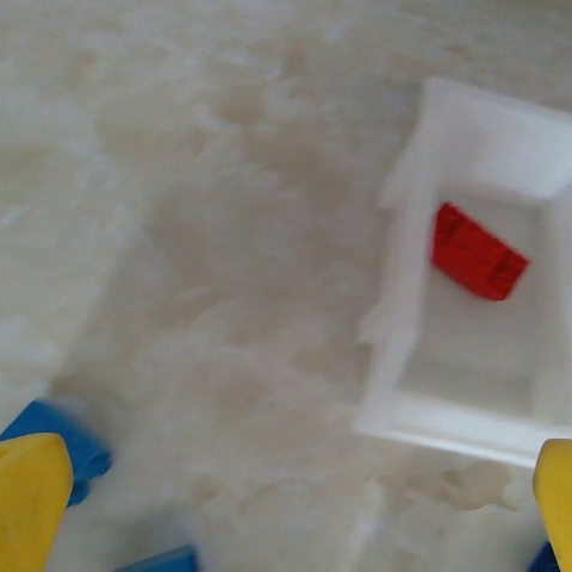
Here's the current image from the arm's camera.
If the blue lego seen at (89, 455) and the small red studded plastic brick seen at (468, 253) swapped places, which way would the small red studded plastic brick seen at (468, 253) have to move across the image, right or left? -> left
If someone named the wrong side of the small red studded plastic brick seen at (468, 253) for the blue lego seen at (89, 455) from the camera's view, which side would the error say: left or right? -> right
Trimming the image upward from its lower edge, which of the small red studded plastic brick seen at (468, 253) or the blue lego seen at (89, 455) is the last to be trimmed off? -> the small red studded plastic brick
